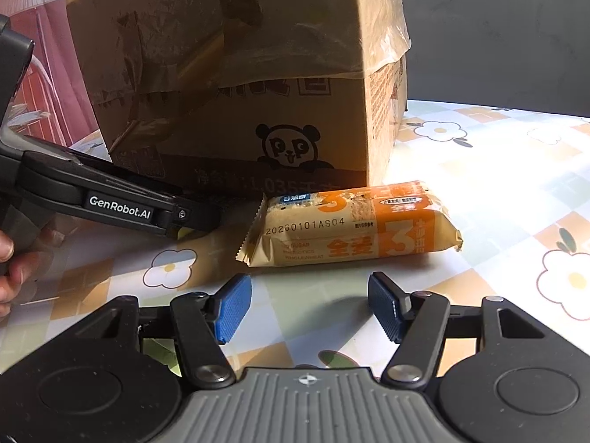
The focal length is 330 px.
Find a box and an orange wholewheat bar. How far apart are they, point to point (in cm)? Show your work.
Box: at (231, 84), depth: about 19.3 cm
Orange wholewheat bar: at (354, 231), depth: about 17.6 cm
Gap in the image plane: about 11.5 cm
Depth gap = 19.3 - 17.6 = 1.7 cm
Straight-line distance = sqrt(gap in the image plane^2 + depth gap^2) = sqrt(11.5^2 + 1.7^2) = 11.6 cm
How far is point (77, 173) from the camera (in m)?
0.123
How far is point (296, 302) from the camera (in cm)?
17.1
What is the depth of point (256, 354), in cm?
14.6
